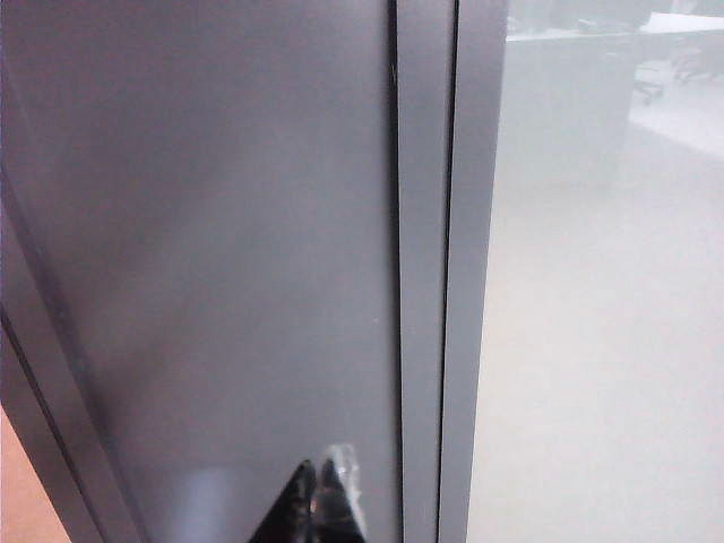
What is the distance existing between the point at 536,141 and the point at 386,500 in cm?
30.8

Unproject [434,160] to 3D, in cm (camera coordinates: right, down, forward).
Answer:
(3.8, -6.2, 29.2)

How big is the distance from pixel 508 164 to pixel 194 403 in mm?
271

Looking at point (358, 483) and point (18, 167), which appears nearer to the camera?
point (18, 167)

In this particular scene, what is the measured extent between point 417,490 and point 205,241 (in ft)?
0.891

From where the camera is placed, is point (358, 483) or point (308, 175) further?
point (358, 483)

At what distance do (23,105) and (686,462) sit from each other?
607 mm

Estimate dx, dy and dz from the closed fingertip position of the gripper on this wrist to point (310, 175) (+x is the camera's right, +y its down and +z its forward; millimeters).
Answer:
(-24, -91, 198)

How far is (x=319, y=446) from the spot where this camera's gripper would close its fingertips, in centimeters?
31.9

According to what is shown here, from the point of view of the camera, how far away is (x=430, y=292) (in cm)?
33.6

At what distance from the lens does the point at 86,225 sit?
0.294 metres

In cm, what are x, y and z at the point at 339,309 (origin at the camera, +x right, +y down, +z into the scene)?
(-1.9, 2.6, 34.1)

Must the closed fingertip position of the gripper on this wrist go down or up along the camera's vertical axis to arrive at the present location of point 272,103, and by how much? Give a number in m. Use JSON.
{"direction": "up", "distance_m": 0.125}

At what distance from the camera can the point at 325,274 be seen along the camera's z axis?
0.327 m

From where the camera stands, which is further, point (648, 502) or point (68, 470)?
point (648, 502)

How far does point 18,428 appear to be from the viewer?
13.28 inches

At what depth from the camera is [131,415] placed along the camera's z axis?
36.4 cm

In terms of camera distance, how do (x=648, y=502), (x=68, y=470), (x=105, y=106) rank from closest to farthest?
(x=105, y=106) → (x=68, y=470) → (x=648, y=502)

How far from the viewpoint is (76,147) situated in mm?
272

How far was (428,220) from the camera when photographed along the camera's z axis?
31.0 centimetres

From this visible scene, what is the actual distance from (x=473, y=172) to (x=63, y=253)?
0.242 meters

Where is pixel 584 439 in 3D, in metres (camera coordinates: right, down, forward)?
(0.197, 0.155, 0.473)

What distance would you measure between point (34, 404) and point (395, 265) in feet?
0.816

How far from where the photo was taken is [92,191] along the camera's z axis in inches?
11.21

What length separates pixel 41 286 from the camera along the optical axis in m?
0.303

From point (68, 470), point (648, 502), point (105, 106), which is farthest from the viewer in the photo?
point (648, 502)

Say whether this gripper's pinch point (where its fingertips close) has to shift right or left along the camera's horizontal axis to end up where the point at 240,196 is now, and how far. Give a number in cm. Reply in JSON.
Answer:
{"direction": "left", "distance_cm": 6.5}
